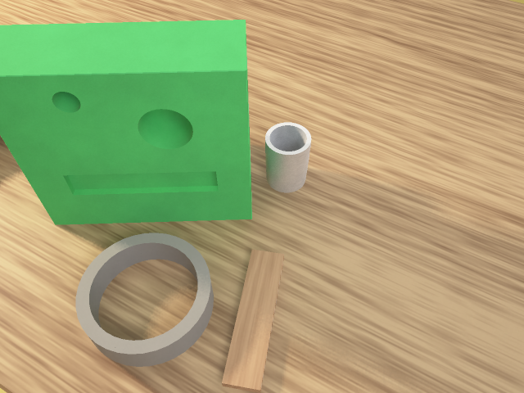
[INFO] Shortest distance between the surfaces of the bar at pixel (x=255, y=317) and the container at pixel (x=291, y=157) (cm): 6.6
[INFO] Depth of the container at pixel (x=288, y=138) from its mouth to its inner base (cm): 4.5
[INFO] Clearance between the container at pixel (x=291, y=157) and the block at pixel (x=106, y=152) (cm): 1.3
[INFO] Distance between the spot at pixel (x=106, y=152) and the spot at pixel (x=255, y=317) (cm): 15.8
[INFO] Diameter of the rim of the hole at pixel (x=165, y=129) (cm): 3.6
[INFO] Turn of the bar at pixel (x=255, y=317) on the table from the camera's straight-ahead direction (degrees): 11
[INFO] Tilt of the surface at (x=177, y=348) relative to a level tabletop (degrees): 90
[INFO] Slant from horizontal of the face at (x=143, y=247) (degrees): 89
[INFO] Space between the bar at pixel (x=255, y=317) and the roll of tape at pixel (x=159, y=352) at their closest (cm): 1.9
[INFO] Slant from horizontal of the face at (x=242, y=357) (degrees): 0
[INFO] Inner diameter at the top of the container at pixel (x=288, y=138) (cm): 3.1
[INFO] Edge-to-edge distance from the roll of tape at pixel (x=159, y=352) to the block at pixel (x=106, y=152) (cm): 2.7
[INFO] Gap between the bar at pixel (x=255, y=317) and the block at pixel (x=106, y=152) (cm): 3.4
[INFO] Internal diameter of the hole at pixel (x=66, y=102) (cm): 1.7
